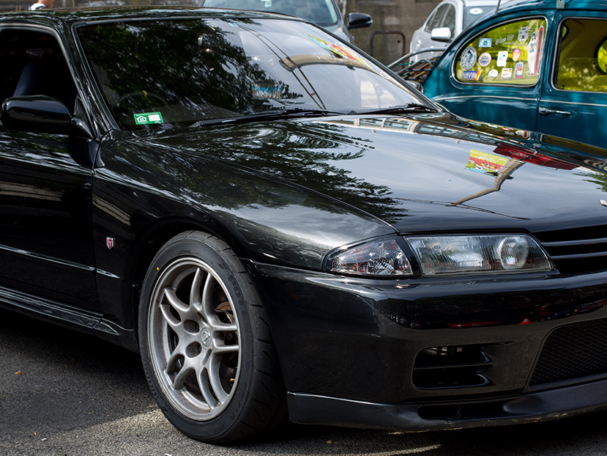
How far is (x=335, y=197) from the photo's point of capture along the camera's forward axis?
3541 mm

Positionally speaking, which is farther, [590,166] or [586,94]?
[586,94]

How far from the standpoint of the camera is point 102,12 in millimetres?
4924

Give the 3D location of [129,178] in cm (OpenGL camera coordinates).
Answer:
(-64, 18, -404)

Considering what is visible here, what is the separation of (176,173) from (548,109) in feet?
11.5

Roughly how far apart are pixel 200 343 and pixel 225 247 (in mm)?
407

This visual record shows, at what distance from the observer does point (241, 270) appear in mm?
3572

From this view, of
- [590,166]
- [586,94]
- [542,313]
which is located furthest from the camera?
[586,94]

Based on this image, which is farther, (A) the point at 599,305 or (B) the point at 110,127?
(B) the point at 110,127

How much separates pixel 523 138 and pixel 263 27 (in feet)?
4.45

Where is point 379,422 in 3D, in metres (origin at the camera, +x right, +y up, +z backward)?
(0.23, -0.59, -3.38)

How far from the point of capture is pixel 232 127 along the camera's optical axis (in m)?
4.33

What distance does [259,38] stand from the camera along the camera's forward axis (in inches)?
195

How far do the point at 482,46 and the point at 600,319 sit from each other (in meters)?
4.18

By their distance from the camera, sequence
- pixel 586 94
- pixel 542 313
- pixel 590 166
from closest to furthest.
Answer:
1. pixel 542 313
2. pixel 590 166
3. pixel 586 94

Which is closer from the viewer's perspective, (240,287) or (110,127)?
(240,287)

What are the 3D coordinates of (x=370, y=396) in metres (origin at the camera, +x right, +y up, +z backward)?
(0.20, -0.51, -3.37)

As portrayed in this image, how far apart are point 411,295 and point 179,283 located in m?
1.00

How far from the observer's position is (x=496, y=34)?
23.9 feet

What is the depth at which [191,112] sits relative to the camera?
4409 mm

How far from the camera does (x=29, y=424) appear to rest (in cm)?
405

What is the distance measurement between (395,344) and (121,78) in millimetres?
1842

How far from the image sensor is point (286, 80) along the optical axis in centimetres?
477
